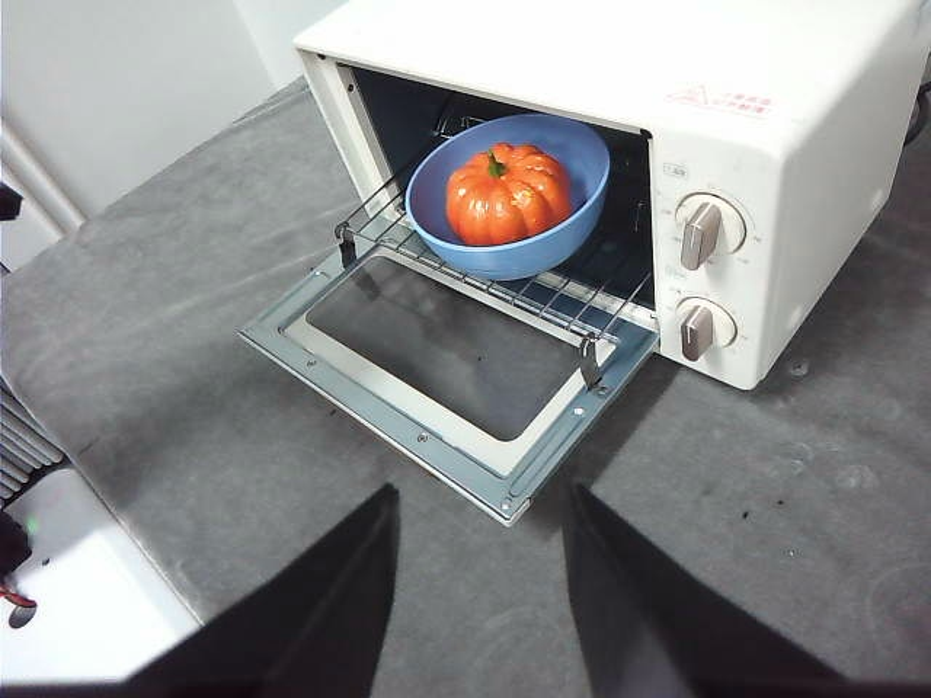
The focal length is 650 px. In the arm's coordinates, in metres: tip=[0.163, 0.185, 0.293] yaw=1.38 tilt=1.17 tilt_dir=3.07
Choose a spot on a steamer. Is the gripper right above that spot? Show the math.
Steamer: pixel (786, 173)
Where the gripper would land: below the image
Error right in the image ~ 0.116 m
Error up in the image ~ 0.186 m
Image right, in the arm's axes = (cos(yaw), sin(yaw)) = (cos(1.38), sin(1.38)) = (0.190, 0.982)
Image up, in the arm's axes = (-sin(yaw), cos(yaw)) = (-0.982, 0.190)
Move = error right * image right + error up * image up = 0.116 * (0.190, 0.982) + 0.186 * (-0.982, 0.190) = (-0.161, 0.149) m
Goal = tip + move = (0.163, 0.185) + (-0.161, 0.149) = (0.002, 0.334) m
Distance to move = sqrt((-0.161)**2 + 0.149**2) = 0.219 m
Lined up (within 0.02 m)? 0.219 >= 0.02, so no
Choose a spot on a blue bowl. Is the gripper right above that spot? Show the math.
Blue bowl: pixel (553, 246)
Where the gripper would land: below the image
Error right in the image ~ 0.008 m
Error up in the image ~ 0.252 m
Image right, in the arm's axes = (cos(yaw), sin(yaw)) = (cos(1.38), sin(1.38)) = (0.190, 0.982)
Image up, in the arm's axes = (-sin(yaw), cos(yaw)) = (-0.982, 0.190)
Move = error right * image right + error up * image up = 0.008 * (0.190, 0.982) + 0.252 * (-0.982, 0.190) = (-0.246, 0.056) m
Goal = tip + move = (0.163, 0.185) + (-0.246, 0.056) = (-0.083, 0.241) m
Distance to move = sqrt((-0.246)**2 + 0.056**2) = 0.252 m
Lined up (within 0.02 m)? 0.252 >= 0.02, so no
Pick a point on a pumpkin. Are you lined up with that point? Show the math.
Pumpkin: pixel (506, 194)
Where the gripper would land: below the image
Error right in the image ~ -0.014 m
Error up in the image ~ 0.287 m
Image right, in the arm's axes = (cos(yaw), sin(yaw)) = (cos(1.38), sin(1.38)) = (0.190, 0.982)
Image up, in the arm's axes = (-sin(yaw), cos(yaw)) = (-0.982, 0.190)
Move = error right * image right + error up * image up = -0.014 * (0.190, 0.982) + 0.287 * (-0.982, 0.190) = (-0.284, 0.041) m
Goal = tip + move = (0.163, 0.185) + (-0.284, 0.041) = (-0.121, 0.226) m
Distance to move = sqrt((-0.284)**2 + 0.041**2) = 0.287 m
Lined up (within 0.02 m)? 0.287 >= 0.02, so no
